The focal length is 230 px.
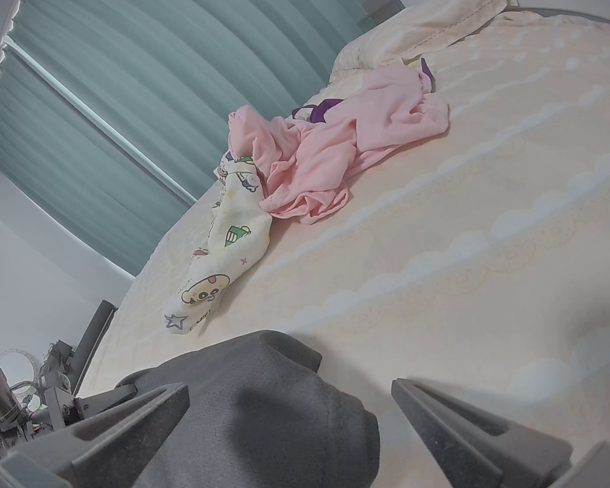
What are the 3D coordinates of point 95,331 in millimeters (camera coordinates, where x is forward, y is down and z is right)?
(1646, 858, -2182)

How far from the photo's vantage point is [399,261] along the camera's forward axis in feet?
0.46

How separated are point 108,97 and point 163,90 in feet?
1.50

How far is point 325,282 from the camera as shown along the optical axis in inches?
6.61

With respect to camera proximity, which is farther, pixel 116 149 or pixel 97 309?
pixel 97 309

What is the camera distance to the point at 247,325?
19.2 centimetres

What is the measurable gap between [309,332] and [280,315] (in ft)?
0.12

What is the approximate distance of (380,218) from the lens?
177mm

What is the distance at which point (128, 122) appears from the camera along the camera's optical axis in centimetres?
123.6

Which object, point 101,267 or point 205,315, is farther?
point 101,267

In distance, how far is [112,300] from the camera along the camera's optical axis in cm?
195.7

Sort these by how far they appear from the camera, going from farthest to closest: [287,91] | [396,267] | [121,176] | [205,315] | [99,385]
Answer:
[121,176]
[287,91]
[99,385]
[205,315]
[396,267]

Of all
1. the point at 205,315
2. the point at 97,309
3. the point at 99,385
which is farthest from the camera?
the point at 97,309

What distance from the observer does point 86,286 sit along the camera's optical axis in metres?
1.77

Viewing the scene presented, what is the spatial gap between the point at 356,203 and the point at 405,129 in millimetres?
90

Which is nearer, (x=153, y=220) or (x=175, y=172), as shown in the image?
(x=175, y=172)

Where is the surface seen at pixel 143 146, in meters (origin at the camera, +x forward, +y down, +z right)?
(1.375, -0.757, -1.167)

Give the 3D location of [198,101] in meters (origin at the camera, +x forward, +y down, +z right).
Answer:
(1.232, -0.926, -0.647)

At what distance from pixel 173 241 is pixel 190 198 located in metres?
0.92

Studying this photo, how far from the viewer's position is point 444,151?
0.18m

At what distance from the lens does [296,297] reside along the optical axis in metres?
0.18

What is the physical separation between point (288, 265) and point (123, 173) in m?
2.03

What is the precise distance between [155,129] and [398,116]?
171.6 cm
